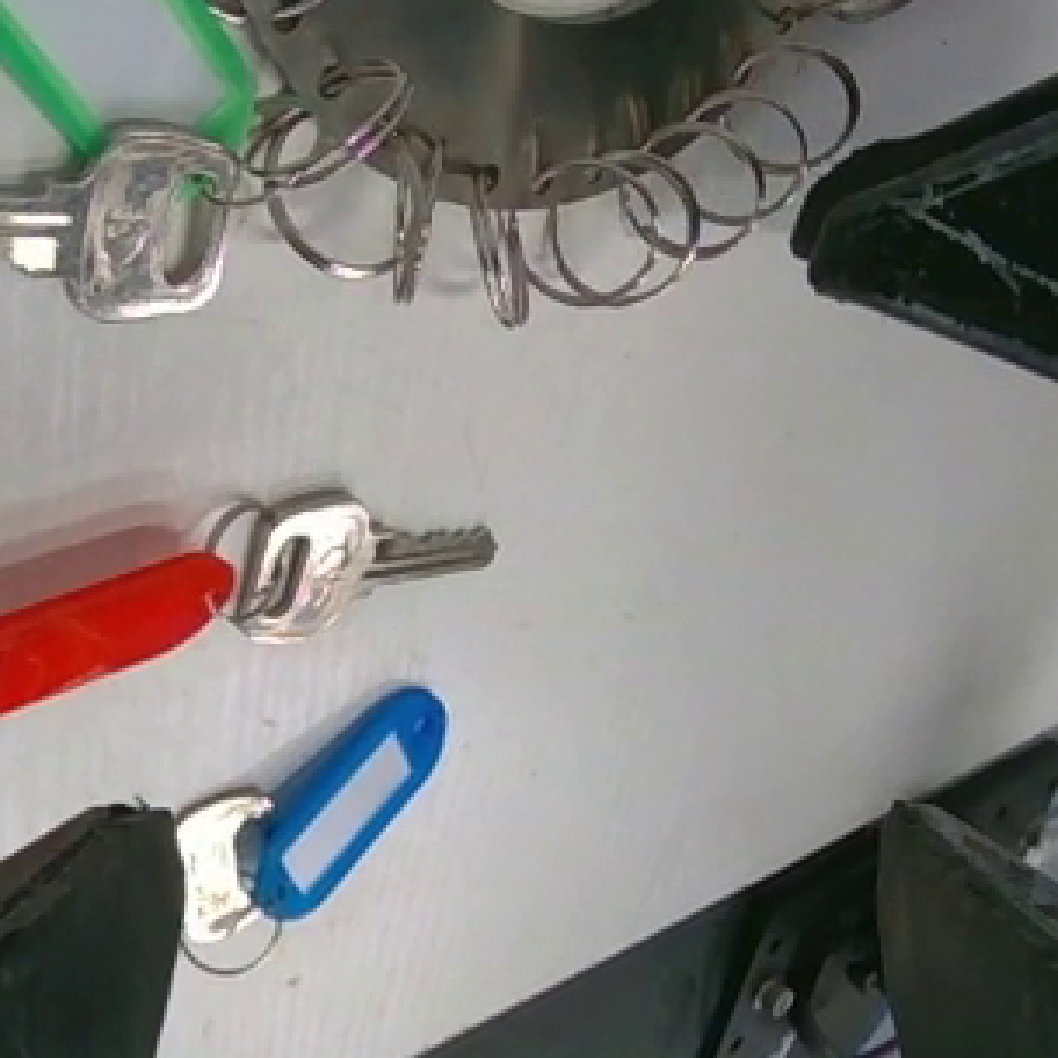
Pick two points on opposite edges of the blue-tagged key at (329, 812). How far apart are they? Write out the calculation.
Physical size ≈ 4.5 cm
Edges: (257, 901), (430, 692)
Size in the image = √((430 - 257)² + (901 - 692)²) = 271 px
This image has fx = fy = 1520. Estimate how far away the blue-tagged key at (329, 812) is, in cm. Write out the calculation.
Depth = focal length × physical size / size in the image = 1520 × 4.5 / 271 = 25.2 cm
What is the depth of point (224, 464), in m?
0.201
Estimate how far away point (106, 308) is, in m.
0.174
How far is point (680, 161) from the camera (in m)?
0.235
